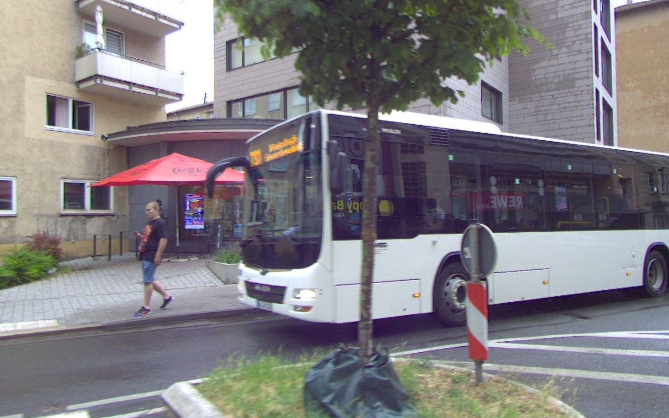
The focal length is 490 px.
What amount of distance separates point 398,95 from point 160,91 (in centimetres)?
1597

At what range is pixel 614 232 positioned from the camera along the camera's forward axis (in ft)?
32.4

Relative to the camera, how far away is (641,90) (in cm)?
4148

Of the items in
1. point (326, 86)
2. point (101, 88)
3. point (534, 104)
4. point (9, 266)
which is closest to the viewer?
point (326, 86)

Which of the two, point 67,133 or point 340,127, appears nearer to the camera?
point 340,127

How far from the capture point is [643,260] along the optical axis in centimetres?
1045

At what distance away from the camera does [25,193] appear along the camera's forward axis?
1525 cm

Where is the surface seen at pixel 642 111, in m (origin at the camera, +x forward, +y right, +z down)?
(41.46, 24.78, -7.60)

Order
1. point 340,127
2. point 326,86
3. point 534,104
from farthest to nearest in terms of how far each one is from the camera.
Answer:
point 534,104
point 340,127
point 326,86

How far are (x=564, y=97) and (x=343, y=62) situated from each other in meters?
28.5

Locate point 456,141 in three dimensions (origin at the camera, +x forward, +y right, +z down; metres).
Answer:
(7.71, 1.87, -0.99)

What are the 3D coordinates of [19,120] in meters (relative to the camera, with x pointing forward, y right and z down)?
(15.13, -10.08, -2.72)

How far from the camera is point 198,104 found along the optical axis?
72.1 metres

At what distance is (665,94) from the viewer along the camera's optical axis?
40.6 metres

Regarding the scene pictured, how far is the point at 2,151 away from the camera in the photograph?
14.7 meters

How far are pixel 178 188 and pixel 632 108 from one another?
129 ft

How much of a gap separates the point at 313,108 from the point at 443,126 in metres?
4.30

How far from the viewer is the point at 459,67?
317 centimetres

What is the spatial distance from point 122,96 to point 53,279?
8.48 metres

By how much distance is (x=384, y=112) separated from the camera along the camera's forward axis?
402 centimetres

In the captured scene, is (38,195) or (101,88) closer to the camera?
(38,195)

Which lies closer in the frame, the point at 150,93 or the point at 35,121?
the point at 35,121

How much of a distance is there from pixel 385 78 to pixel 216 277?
30.1ft
